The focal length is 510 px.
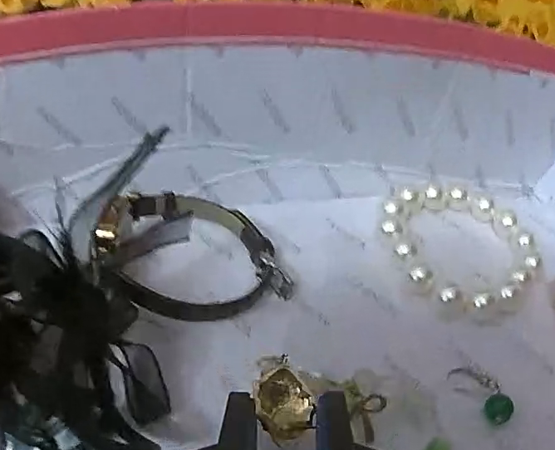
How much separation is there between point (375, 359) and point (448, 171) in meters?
0.11

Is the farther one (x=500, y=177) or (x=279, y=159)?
(x=500, y=177)

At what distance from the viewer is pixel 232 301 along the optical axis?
164 millimetres

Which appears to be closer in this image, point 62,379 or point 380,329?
point 62,379

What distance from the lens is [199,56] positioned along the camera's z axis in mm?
163

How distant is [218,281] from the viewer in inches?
7.05

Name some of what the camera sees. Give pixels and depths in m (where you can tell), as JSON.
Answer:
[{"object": "green earrings", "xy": [497, 403], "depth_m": 0.145}, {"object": "pearl bracelet", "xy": [462, 253]}, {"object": "white box", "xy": [208, 122], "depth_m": 0.185}, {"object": "gold ornament", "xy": [283, 408], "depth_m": 0.117}]

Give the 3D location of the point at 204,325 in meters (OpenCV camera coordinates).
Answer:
(-0.024, 0.032, 0.163)

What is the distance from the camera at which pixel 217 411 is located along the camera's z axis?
14.1cm

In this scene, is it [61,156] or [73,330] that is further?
[61,156]

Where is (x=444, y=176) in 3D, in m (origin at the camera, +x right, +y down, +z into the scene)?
(0.077, -0.024, 0.228)

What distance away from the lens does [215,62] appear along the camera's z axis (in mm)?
167

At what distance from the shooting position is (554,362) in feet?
0.54

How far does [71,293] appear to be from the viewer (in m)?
0.11

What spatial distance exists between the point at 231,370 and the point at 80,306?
58 millimetres

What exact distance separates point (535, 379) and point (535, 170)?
115 millimetres

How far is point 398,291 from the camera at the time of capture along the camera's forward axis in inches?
7.23

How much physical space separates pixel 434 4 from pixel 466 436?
0.16 m
